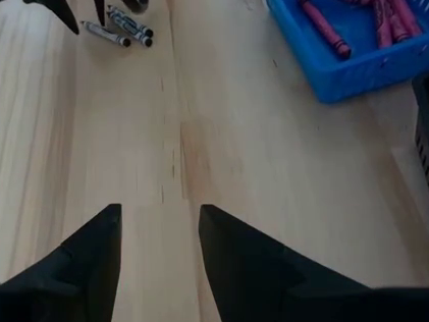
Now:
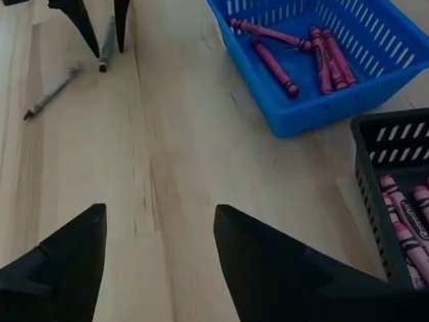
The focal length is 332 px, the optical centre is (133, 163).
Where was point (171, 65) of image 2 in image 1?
[208, 30]
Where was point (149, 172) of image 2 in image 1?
[179, 141]
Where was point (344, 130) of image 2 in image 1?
[406, 93]
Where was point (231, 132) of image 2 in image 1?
[271, 99]
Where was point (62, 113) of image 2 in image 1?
[94, 83]
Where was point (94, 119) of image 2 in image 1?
[125, 88]
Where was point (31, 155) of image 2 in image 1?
[62, 125]
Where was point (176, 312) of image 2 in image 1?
[202, 285]
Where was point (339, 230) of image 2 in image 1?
[392, 206]
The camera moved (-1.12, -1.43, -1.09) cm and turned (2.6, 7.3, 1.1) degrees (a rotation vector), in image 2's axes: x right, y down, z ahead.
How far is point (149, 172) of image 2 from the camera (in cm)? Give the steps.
Same point in image 1: (179, 141)
Lens distortion: small
Without the rotation = (179, 141) rotated by (-2.6, -7.3, -1.1) degrees = (136, 156)
Shift in y = 156 - 172 = -16 px
Pixels from centre = 156 - 163 = -7 px
Depth = (focal length · move down - pixels from centre · move ahead) / shift = (332 · (-1.43) - (-7) · (-1.09)) / (-16) = (-474.76 - 7.63) / (-16) = -482.39 / (-16) = 30.1 cm
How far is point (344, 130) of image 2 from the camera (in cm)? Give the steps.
Same point in image 1: (406, 93)
Lens distortion: too large to triangulate
Depth ≈ 26.6 cm
